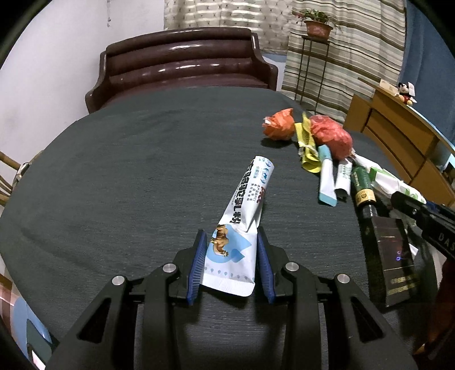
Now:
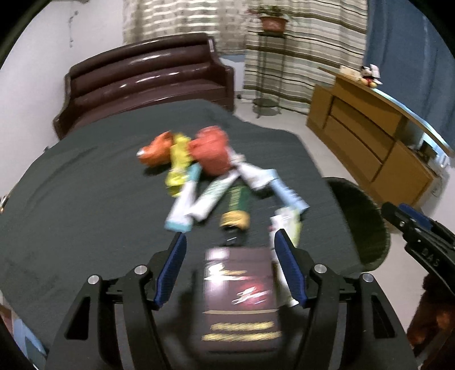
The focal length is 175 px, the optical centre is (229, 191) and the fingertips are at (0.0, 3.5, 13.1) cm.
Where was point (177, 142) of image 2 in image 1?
[303, 120]
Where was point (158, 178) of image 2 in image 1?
[283, 152]
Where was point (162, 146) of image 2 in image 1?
[290, 121]
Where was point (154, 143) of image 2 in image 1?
[282, 116]
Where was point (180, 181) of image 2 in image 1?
[316, 158]
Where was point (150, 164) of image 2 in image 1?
[275, 135]
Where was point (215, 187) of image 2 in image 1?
[344, 170]
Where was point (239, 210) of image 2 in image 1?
[370, 189]
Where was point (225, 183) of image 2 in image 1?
[349, 168]
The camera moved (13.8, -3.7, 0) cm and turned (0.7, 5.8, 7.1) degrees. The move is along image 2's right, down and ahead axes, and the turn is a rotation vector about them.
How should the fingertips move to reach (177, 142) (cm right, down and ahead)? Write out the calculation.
Same point in image 1: (303, 120)
Lens distortion: too large to triangulate
Estimated depth ≈ 22.6 cm
Right of the camera ≈ -7.2 cm
Down from the camera ≈ -6.8 cm
Offset = (right, down, depth) - fingertips = (-7.2, -6.8, 22.6) - (0.0, 3.5, 13.1) = (-7.2, -10.3, 9.5) cm
Between the fingers? no
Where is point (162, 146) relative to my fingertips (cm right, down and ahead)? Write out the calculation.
Same point in image 1: (290, 121)
Lens distortion: too large to triangulate
Estimated depth ≈ 21.9 cm
Right of the camera ≈ -9.1 cm
Down from the camera ≈ -6.1 cm
Offset = (right, down, depth) - fingertips = (-9.1, -6.1, 21.9) - (0.0, 3.5, 13.1) = (-9.1, -9.6, 8.8) cm
Between the fingers? no
